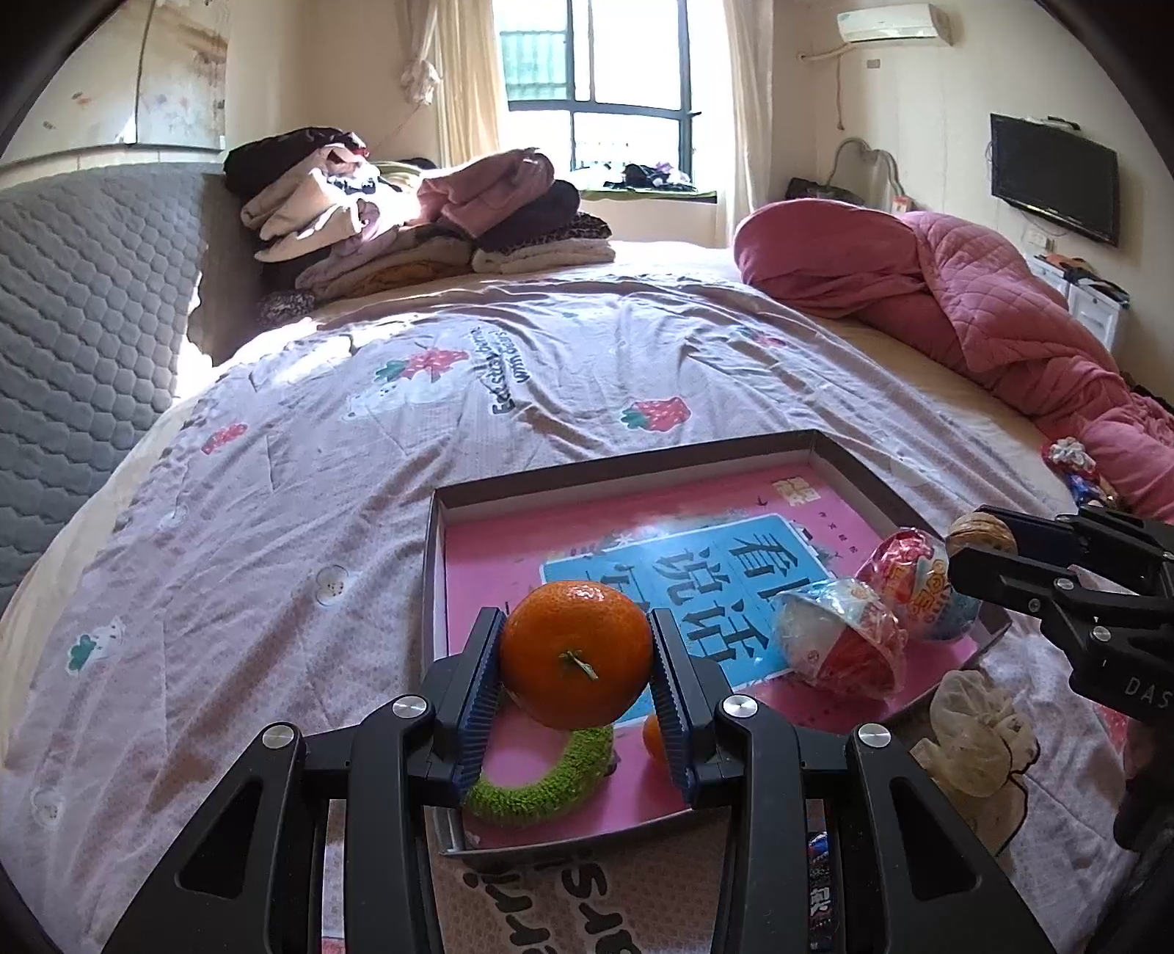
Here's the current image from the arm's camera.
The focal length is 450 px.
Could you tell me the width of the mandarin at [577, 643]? 3.6 centimetres
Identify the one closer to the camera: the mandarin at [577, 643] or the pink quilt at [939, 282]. The mandarin
